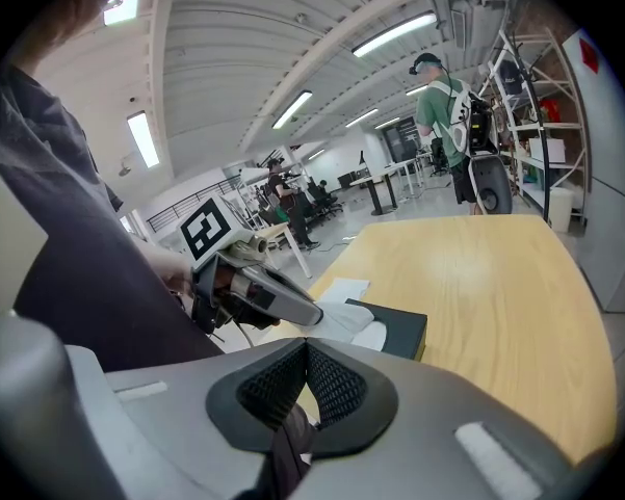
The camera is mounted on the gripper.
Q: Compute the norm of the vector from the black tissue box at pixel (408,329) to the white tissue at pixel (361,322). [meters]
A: Close to 0.05 meters.
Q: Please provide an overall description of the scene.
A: The photo shows a large indoor workspace with a white ceiling and bright strip lights, viewed from a gripper above a light wooden table. A second gripper bearing a black-and-white square marker is beside a dark box and white, thin material on the table. Several people, desks, and a shelving unit are visible in the background.
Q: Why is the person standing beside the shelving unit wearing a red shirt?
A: The shirt of the person beside the shelving unit is green, not red.
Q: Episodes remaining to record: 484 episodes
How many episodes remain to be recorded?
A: 484 episodes
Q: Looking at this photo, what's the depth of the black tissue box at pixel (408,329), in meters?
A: It's 0.15 meters away.
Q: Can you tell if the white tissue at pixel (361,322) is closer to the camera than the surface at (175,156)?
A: Yes
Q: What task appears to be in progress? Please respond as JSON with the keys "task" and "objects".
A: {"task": "handling white tissue-like material at a dark box", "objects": ["hand-held gripper", "white tissue-like material", "dark box", "wooden table"]}
